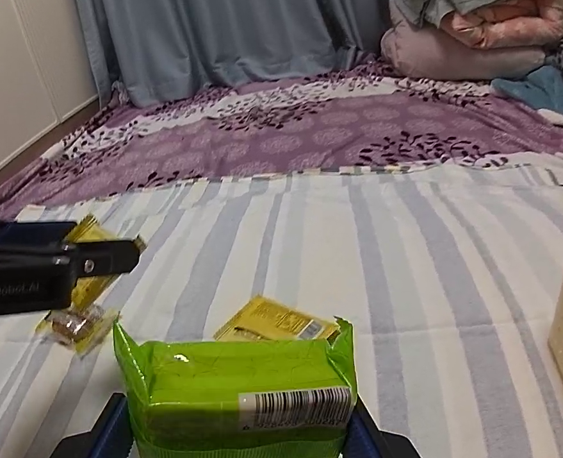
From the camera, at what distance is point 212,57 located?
1.442 metres

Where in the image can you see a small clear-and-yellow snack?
[76, 330]

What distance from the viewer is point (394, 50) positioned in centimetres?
127.0

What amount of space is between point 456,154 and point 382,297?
1.814 feet

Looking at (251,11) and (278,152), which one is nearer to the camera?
(278,152)

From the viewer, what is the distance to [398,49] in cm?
124.6

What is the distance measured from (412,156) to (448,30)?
0.661 m

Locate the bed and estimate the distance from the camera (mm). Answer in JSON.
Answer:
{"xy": [514, 387], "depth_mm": 208}

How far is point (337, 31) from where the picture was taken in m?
1.361

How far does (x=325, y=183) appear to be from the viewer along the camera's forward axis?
2.196ft

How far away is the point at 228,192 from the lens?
695 millimetres

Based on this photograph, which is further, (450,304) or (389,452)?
(450,304)

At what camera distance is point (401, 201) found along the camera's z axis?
17.98 inches

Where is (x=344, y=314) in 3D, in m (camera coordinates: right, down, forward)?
(0.049, 0.064, 0.293)

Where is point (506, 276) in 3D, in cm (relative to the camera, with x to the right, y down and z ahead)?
(19.6, 3.3, 30.0)

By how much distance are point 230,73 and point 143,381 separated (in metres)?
1.534

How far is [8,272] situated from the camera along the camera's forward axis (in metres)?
0.115

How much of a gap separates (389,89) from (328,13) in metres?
0.439

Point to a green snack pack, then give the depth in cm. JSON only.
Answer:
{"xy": [236, 419], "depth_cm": 8.7}

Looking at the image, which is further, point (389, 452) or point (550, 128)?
point (550, 128)
